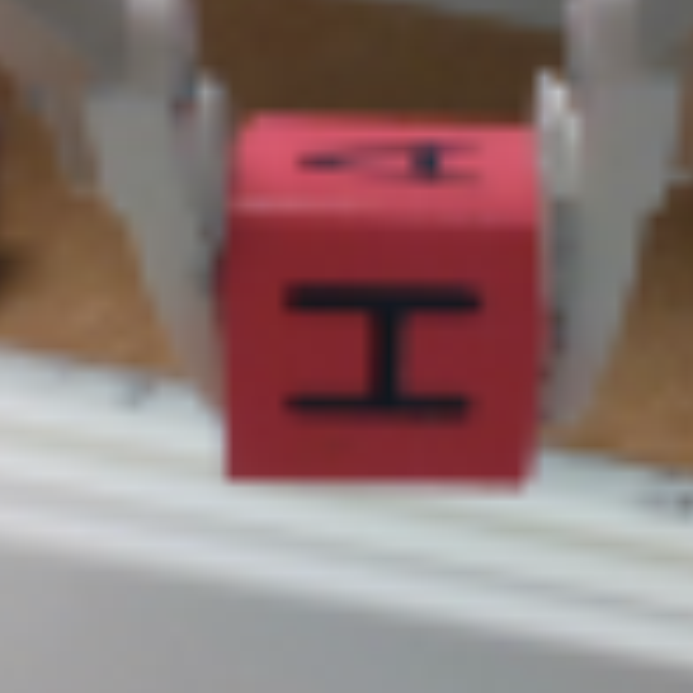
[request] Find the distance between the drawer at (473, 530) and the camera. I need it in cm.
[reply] 28.2
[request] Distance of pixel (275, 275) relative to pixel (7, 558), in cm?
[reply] 11.3
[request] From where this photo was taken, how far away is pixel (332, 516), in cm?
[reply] 28.1
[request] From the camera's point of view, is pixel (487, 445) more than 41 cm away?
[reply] No
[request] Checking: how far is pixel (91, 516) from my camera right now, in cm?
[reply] 27.4
